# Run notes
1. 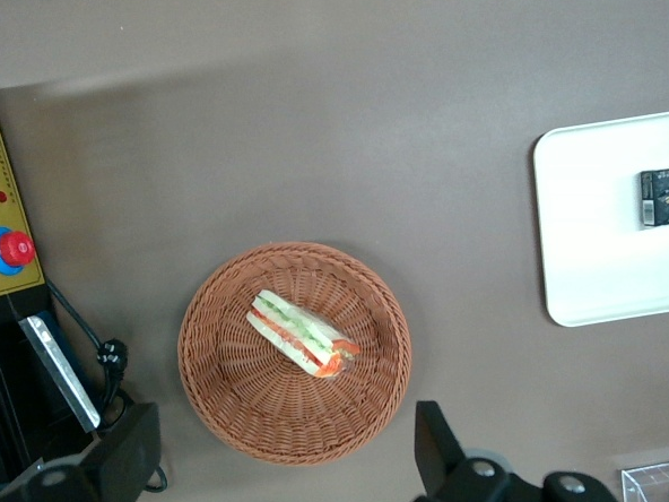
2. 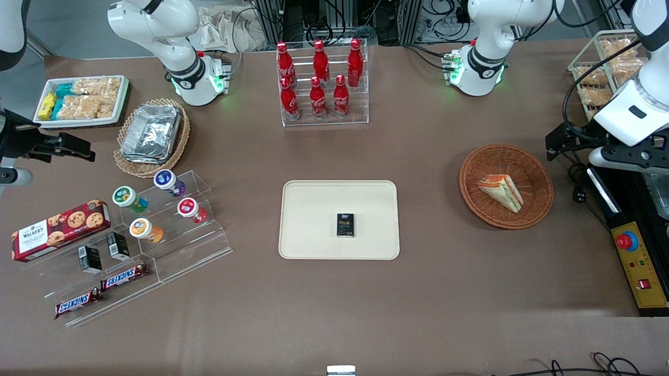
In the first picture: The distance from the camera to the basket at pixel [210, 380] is 0.576 meters.
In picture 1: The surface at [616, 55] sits 0.560 meters from the camera.
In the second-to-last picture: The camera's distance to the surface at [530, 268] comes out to 0.592 meters.
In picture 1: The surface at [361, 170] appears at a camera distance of 0.580 meters.
